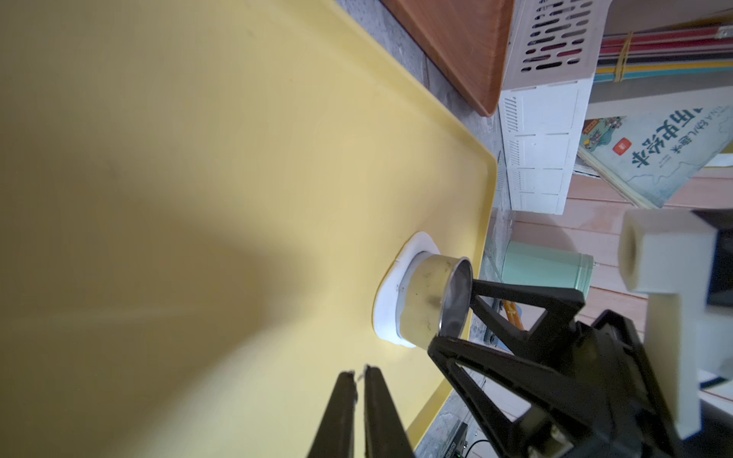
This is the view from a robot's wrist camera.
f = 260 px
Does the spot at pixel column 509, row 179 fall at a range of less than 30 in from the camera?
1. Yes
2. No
1. Yes
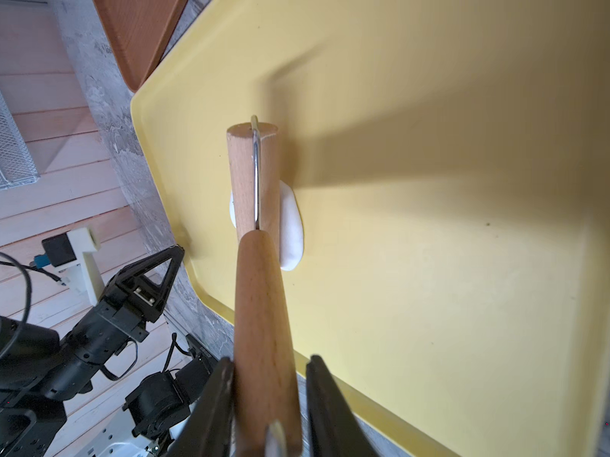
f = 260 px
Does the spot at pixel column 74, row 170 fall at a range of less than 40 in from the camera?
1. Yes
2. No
1. Yes
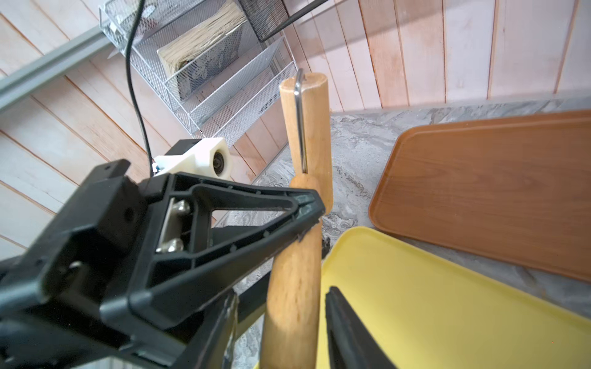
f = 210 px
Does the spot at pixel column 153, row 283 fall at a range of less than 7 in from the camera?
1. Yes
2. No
1. Yes
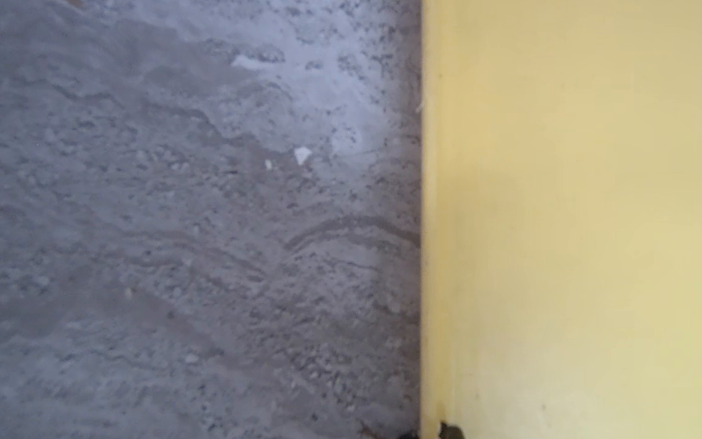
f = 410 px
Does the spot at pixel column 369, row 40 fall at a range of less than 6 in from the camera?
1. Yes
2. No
1. Yes
